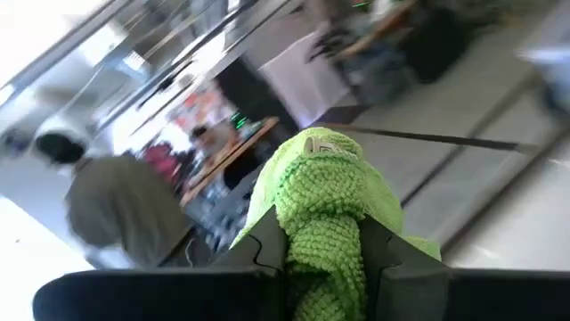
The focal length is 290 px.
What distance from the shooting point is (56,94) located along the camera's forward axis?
3170 millimetres

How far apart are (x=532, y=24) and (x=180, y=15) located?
147.35 inches

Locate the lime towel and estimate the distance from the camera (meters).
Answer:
[325, 234], 0.069 meters

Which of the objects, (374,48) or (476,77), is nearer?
(476,77)

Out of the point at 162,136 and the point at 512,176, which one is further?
the point at 162,136

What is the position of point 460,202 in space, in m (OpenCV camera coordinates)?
(0.984, 0.227, 1.629)

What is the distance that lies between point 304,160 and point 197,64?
399.6 cm

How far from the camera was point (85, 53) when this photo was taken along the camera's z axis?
3122 millimetres

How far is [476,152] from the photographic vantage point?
6.035ft

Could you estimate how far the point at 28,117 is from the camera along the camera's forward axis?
3046mm

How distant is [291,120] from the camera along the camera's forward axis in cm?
385.9

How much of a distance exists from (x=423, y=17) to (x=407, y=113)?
1.006m

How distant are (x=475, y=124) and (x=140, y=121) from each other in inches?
142.76

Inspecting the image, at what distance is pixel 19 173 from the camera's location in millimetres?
2929

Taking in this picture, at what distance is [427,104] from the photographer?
280.9 cm

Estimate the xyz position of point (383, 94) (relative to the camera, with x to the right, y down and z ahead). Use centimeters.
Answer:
(123.8, -87.2, 369.8)

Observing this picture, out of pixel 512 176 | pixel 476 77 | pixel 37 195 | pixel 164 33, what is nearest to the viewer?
pixel 512 176

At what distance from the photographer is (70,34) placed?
2.729m
